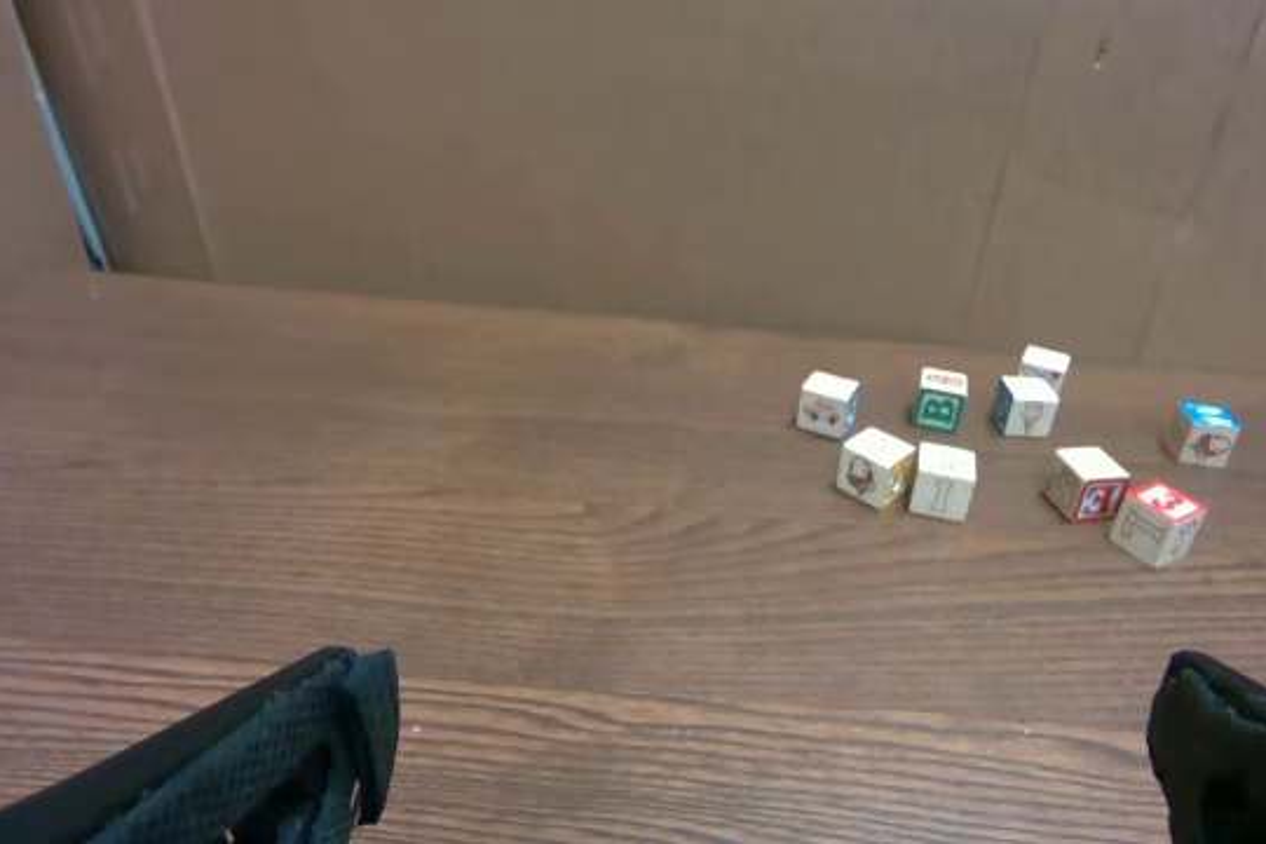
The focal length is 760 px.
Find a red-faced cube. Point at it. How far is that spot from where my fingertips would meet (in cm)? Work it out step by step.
Where the fingertips would meet: at (739, 694), depth ~ 9.5 cm
Red-faced cube: at (1156, 523), depth ~ 38.9 cm
Ahead = object depth - fingertip depth = 38.9 - 9.5 = 29.4 cm
Right of the fingertips ~ 21.2 cm
Down from the fingertips ~ 1.7 cm
Total distance = sqrt(ahead**2 + right**2 + down**2) = sqrt(29.4**2 + 21.2**2 + 1.7**2) = 36.3 cm
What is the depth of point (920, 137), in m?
0.540
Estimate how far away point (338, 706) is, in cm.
8.9
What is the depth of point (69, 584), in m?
0.317
